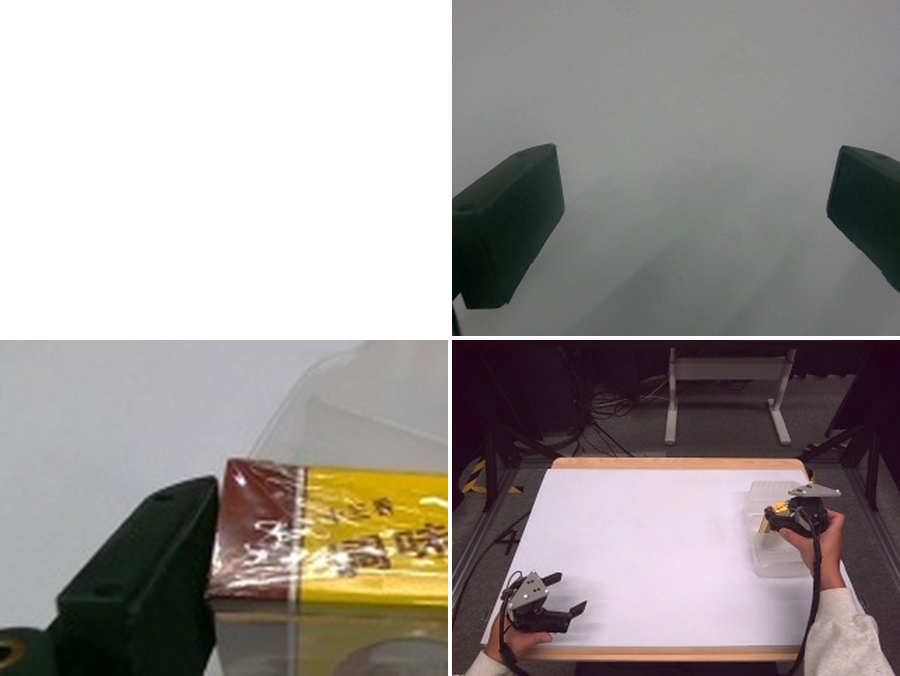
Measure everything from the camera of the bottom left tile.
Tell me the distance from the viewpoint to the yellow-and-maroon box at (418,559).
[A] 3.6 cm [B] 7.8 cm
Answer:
B
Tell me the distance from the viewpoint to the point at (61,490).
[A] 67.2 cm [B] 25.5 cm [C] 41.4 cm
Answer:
B
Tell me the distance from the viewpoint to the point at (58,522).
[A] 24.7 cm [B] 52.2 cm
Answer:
A
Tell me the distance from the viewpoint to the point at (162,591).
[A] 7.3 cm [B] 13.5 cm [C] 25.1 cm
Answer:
A
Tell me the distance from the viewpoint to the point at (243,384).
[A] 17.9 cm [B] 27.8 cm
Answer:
B
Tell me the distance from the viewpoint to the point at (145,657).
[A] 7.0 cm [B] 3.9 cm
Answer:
A
